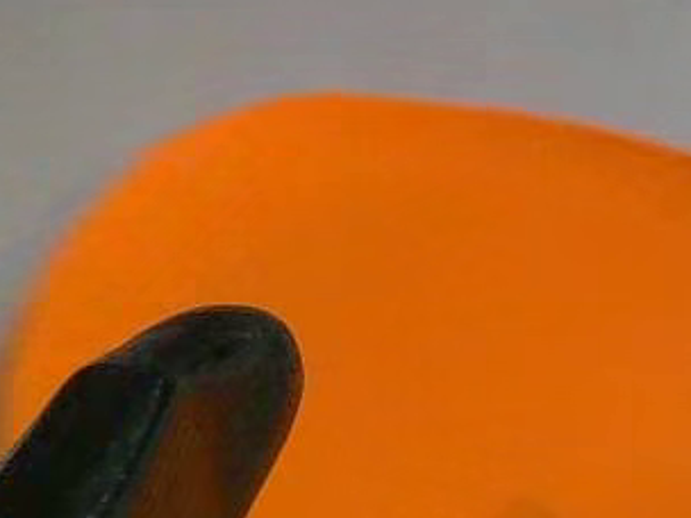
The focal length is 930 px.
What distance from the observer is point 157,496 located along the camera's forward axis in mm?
71

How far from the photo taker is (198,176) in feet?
0.909

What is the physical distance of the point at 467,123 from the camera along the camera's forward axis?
310 millimetres

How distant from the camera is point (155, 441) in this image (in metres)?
0.072

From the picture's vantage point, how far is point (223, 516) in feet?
0.287

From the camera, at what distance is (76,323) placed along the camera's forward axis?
0.726 feet

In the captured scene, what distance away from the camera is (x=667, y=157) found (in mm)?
289

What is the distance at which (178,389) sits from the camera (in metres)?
0.078
